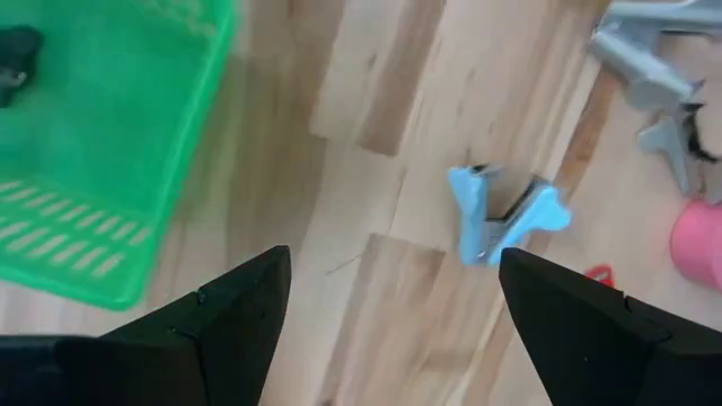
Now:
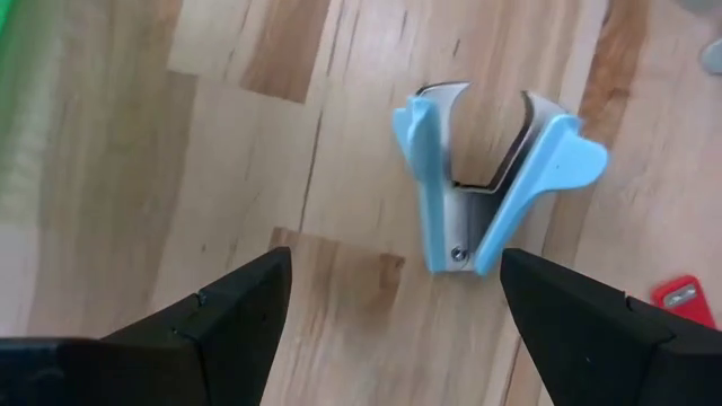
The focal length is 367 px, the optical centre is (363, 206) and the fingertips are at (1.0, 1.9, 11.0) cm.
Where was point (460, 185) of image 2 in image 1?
[487, 219]
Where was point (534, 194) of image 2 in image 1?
[528, 228]
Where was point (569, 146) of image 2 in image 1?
[551, 208]
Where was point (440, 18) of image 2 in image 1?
[483, 110]
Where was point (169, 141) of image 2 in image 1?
[309, 178]
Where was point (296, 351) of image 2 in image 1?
[374, 308]
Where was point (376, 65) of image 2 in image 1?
[441, 138]
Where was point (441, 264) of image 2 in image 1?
[469, 261]
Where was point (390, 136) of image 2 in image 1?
[446, 183]
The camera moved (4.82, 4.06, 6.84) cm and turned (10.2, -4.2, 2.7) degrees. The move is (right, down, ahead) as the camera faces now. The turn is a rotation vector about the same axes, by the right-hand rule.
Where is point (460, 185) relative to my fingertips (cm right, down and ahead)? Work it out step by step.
Same point in image 1: (487, 219)
Lens distortion: small
With the camera's turn undone = (487, 219) rotated by (-10.2, 4.2, -2.7) degrees = (523, 280)
Shift in y = 280 - 185 = 95 px
Pixels from centre = 280 - 206 = 74 px
Depth = (focal length * move down - pixels from centre * move ahead) / shift = (367 * 4.06 - 74 * 6.84) / 95 = (1490.02 - 506.16) / 95 = 983.86 / 95 = 10.4 cm
Right of the camera = (x - centre x) * depth / focal length = (460 - 363) * 10.4 / 367 = 2.7 cm
Down from the camera = (y - centre y) * depth / focal length = (185 - 206) * 10.4 / 367 = -0.6 cm
From the fingertips = (right, down, depth) - fingertips = (2.7, -0.6, 10.4) - (1.0, 1.9, 11.0) = (1.7, -2.5, -0.6) cm
If I closed now, would that point be between the fingertips? no
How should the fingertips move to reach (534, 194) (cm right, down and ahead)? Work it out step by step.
Same point in image 1: (528, 228)
Lens distortion: small
With the camera's turn undone = (528, 228) rotated by (-10.2, 4.2, -2.7) degrees = (569, 288)
Shift in y = 288 - 194 = 94 px
Pixels from centre = 288 - 206 = 82 px
Depth = (focal length * move down - pixels from centre * move ahead) / shift = (367 * 4.06 - 82 * 6.84) / 94 = (1490.02 - 560.88) / 94 = 929.14 / 94 = 9.9 cm
Right of the camera = (x - centre x) * depth / focal length = (534 - 363) * 9.9 / 367 = 4.6 cm
Down from the camera = (y - centre y) * depth / focal length = (194 - 206) * 9.9 / 367 = -0.3 cm
From the fingertips = (right, down, depth) - fingertips = (4.6, -0.3, 9.9) - (1.0, 1.9, 11.0) = (3.6, -2.2, -1.1) cm
If I closed now, would that point be between the fingertips? no
